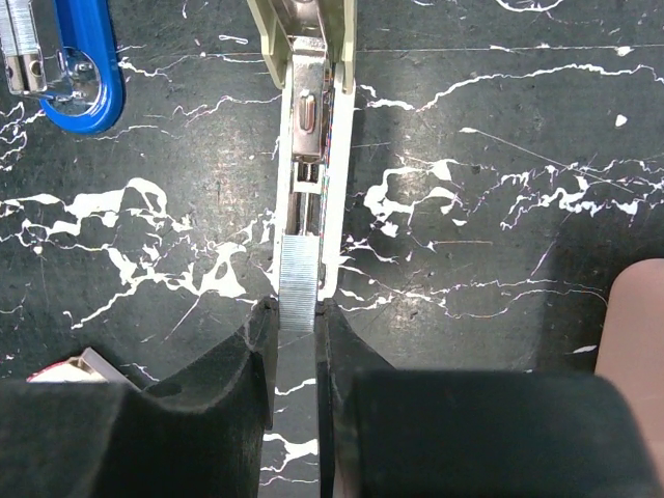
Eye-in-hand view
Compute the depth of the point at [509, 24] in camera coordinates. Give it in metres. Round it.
0.18 m
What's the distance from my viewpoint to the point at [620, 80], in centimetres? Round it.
18 cm
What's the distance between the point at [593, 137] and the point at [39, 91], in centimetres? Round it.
22 cm
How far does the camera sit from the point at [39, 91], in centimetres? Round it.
17 cm
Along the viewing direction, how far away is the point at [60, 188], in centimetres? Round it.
21 cm
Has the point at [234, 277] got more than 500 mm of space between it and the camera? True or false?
False
